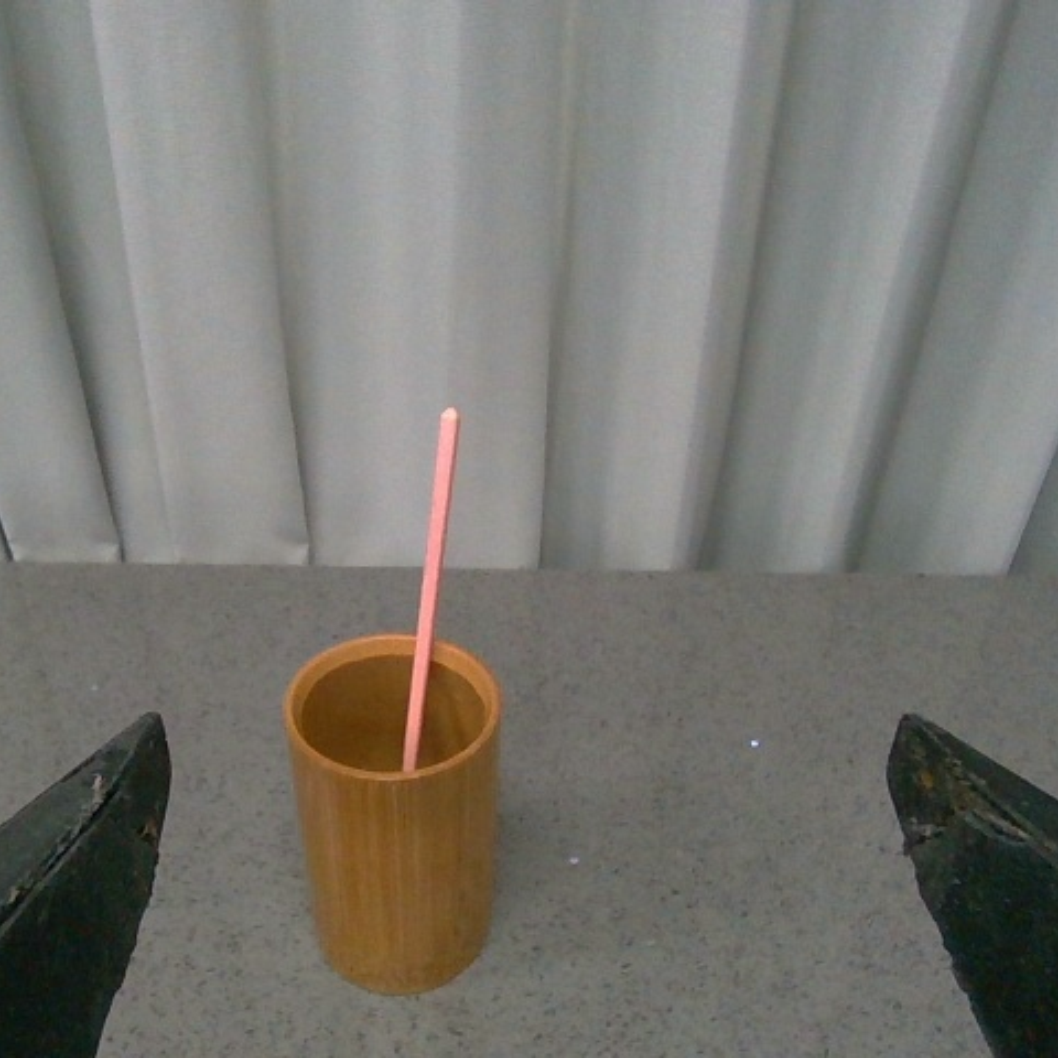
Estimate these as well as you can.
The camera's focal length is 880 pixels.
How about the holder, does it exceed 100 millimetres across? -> No.
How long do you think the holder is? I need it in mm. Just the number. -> 149
